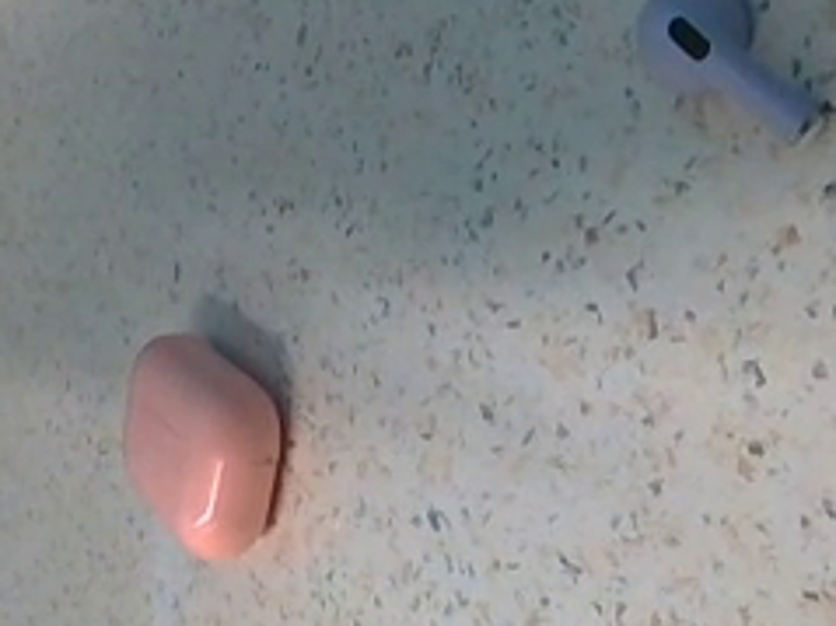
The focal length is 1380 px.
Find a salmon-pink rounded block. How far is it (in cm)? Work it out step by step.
Pixel: (201, 417)
Opposite edges: (204, 340), (204, 557)
Span in the image = 557 − 340 = 217 px
Physical span ≈ 5.2 cm
Distance from the camera = focal length × physical span ÷ span in the image = 1380 × 5.2 ÷ 217 = 33.1 cm
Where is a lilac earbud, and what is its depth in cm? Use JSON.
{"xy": [697, 26], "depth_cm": 18.4}
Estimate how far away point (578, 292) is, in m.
0.23
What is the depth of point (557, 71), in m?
0.23
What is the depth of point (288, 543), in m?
0.32
